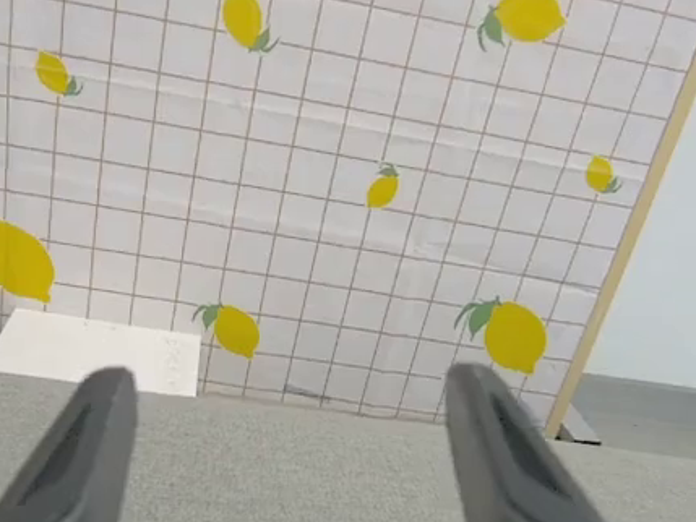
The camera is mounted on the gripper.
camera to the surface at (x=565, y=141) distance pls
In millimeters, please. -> 883 mm.
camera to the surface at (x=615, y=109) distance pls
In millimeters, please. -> 878 mm.
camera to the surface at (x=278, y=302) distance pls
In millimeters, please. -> 907 mm.
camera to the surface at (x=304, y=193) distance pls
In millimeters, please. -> 864 mm.
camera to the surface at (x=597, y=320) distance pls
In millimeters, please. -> 974 mm.
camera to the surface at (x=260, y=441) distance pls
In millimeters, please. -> 387 mm.
